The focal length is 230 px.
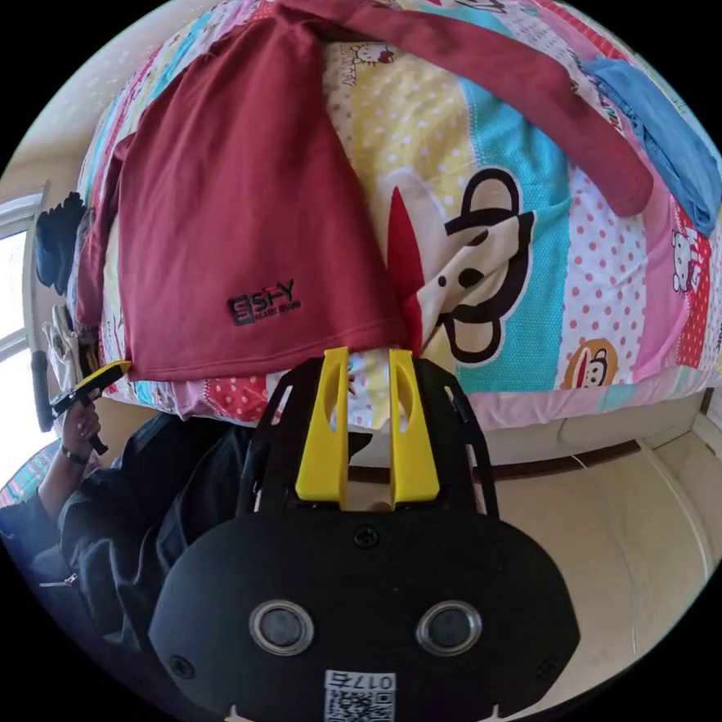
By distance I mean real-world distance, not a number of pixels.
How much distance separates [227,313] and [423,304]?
0.635 feet

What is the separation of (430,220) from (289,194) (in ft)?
0.413

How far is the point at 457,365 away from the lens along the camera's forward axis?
0.610 feet

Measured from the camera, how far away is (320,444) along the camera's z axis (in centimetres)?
7.3

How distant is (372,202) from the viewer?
16.2 centimetres

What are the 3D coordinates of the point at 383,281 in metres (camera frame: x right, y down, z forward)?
(0.017, -0.061, 0.169)

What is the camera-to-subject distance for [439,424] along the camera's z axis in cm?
7.8

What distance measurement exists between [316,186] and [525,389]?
264 mm

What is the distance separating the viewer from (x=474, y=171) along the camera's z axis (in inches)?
5.22

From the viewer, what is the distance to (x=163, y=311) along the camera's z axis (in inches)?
9.50

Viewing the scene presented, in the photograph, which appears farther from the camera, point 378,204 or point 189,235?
point 189,235

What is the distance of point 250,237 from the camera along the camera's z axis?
184 mm

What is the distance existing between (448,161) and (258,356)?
248mm

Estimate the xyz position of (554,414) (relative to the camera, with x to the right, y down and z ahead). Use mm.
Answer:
(212, 60, 192)

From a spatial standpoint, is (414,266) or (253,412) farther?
(253,412)

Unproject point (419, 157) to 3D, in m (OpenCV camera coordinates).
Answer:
(0.046, -0.165, 0.138)

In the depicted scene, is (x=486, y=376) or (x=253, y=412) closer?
(x=486, y=376)

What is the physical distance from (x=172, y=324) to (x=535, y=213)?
1.377 feet

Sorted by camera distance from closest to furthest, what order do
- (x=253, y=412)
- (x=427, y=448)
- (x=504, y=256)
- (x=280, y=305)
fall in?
1. (x=427, y=448)
2. (x=504, y=256)
3. (x=280, y=305)
4. (x=253, y=412)

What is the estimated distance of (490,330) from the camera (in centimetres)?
17.7

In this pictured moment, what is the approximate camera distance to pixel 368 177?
0.157 m

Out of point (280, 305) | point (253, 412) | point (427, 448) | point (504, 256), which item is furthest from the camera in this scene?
point (253, 412)

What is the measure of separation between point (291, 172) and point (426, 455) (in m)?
0.236
